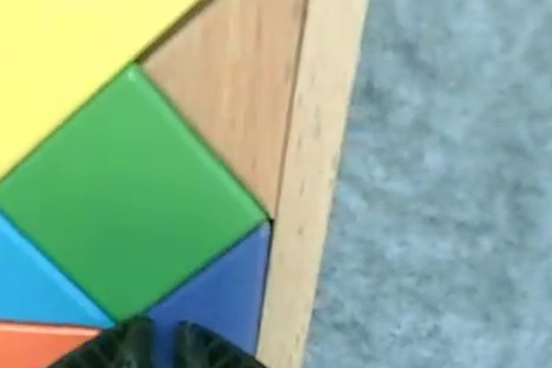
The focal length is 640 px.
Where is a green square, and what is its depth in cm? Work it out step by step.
Pixel: (124, 198)
Edge pixels: (59, 128), (188, 276)
Apparent size = sqrt((188 - 59)^2 + (276 - 128)^2) = 196 px
True size ≈ 3.5 cm
Distance = focal length * true size / apparent size = 640 * 3.5 / 196 = 11.4 cm
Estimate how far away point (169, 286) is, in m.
0.119
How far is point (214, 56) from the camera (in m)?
0.102
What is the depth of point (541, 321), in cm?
12.8
